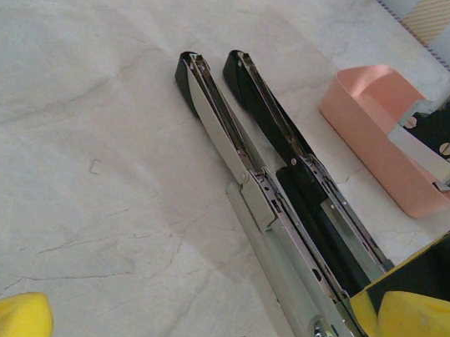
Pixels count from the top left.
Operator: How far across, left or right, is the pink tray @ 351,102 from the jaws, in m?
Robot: Right 0.144 m
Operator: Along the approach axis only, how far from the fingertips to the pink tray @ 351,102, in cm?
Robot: ~27.2 cm
